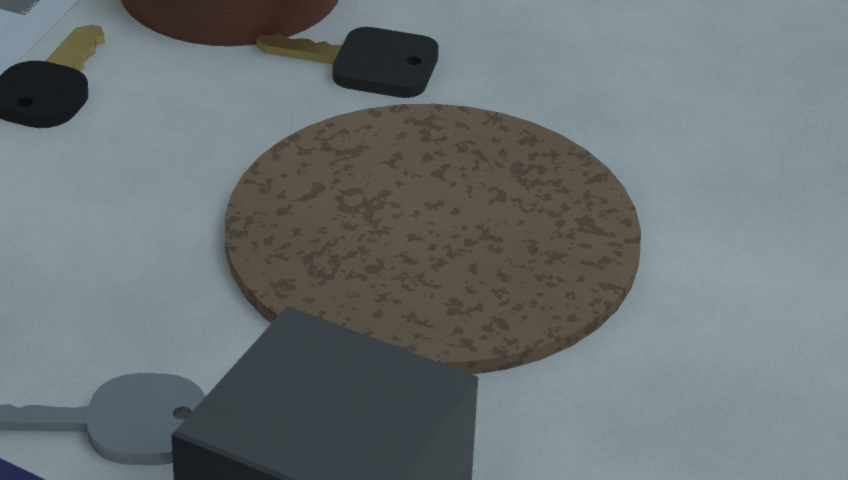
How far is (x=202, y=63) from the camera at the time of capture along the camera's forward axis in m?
0.581

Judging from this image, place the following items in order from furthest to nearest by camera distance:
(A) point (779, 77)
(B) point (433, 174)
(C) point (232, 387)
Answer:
(A) point (779, 77) → (B) point (433, 174) → (C) point (232, 387)

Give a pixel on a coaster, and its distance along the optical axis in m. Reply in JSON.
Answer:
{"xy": [436, 233], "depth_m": 0.522}

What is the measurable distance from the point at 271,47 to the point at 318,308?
0.352 feet

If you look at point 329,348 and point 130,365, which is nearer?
point 329,348

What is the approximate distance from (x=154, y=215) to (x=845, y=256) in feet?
0.537

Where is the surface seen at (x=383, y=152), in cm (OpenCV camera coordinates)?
(-1.0, -2.1, 54.6)

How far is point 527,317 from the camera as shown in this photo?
499 mm

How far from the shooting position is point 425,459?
41.4 centimetres

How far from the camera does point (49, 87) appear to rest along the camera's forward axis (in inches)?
22.18

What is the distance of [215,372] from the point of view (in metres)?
0.488

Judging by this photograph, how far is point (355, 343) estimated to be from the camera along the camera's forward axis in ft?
1.419

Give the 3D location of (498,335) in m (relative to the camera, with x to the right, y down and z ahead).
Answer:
(0.016, 0.021, 0.494)

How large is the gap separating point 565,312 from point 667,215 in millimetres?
50

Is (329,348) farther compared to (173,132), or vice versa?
(173,132)

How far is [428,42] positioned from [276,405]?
18.9cm

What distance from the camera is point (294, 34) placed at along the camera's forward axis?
1.943ft

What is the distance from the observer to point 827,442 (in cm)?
47.7
